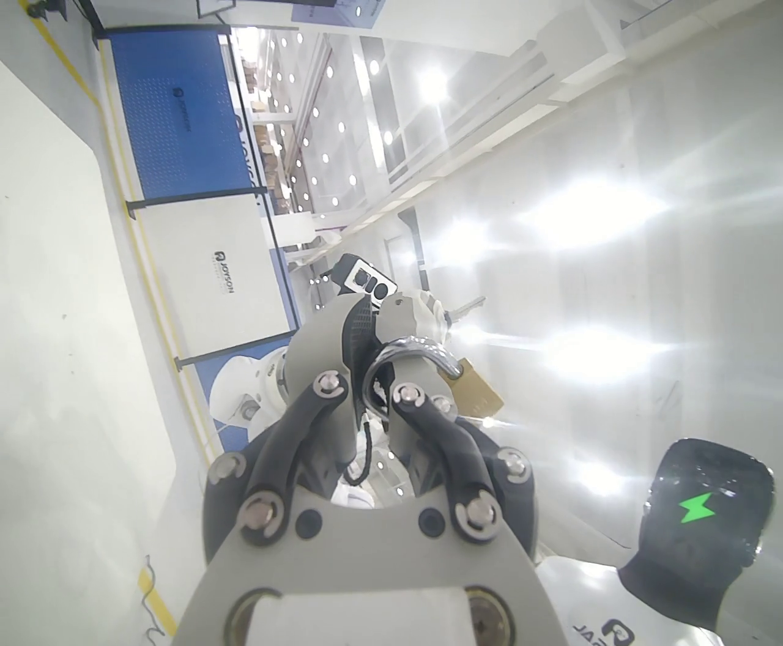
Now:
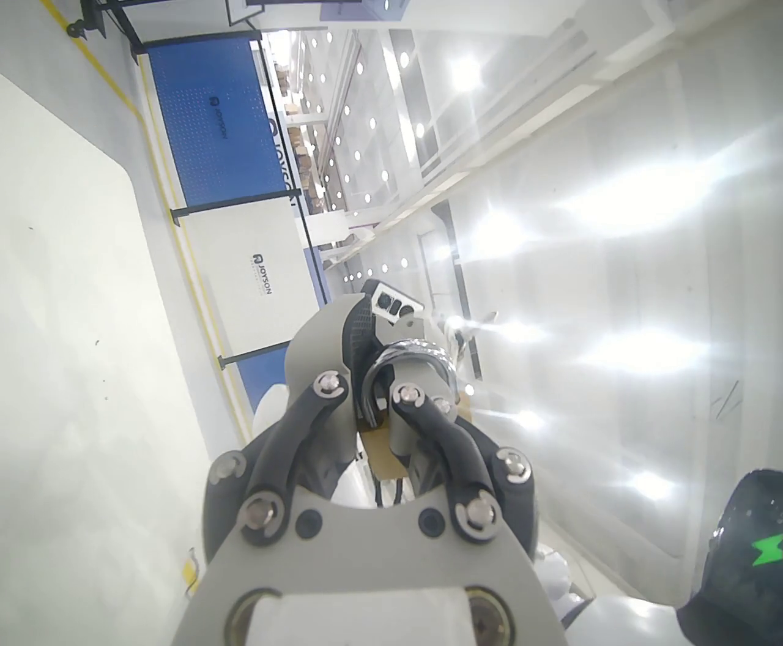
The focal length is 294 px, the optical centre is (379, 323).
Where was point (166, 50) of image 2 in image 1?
[130, 37]
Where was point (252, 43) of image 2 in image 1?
[220, 37]
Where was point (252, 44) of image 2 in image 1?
[220, 39]
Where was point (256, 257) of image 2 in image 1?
[217, 254]
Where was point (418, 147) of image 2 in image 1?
[386, 154]
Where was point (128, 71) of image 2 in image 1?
[88, 56]
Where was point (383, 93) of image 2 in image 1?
[353, 98]
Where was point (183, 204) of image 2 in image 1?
[140, 197]
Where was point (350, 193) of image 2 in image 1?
[317, 195]
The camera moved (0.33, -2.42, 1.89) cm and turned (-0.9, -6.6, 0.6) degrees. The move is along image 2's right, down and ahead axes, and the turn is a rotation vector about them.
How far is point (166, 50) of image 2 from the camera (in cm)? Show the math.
Match in image 1: (130, 37)
Lens distortion: too large to triangulate
Estimated depth ~ 228.0 cm
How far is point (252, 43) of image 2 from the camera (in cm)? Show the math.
Match in image 1: (220, 37)
Lens distortion: too large to triangulate
Estimated depth ~ 247.5 cm
